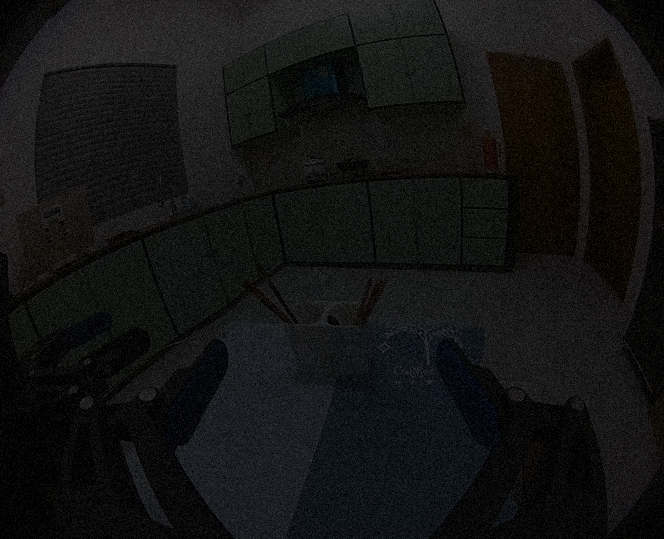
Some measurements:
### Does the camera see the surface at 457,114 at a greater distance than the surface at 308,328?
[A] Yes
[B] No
[A] Yes

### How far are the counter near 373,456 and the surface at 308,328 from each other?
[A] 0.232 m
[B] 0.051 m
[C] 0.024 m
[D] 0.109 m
[A] 0.232 m

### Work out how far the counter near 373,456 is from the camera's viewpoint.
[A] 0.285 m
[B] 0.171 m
[A] 0.285 m

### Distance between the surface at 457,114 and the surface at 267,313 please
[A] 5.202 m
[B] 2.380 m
[B] 2.380 m

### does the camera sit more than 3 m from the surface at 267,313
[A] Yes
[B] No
[B] No

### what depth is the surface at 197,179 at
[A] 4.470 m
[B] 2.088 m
[B] 2.088 m

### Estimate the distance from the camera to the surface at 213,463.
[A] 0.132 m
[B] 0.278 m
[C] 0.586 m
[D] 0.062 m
[B] 0.278 m

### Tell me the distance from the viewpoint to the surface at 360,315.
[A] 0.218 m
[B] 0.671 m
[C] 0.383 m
[C] 0.383 m

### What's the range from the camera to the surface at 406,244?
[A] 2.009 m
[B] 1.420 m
[A] 2.009 m

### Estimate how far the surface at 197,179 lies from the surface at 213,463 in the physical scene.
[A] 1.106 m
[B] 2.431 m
[B] 2.431 m

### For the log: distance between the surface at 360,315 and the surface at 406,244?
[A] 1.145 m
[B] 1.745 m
[B] 1.745 m

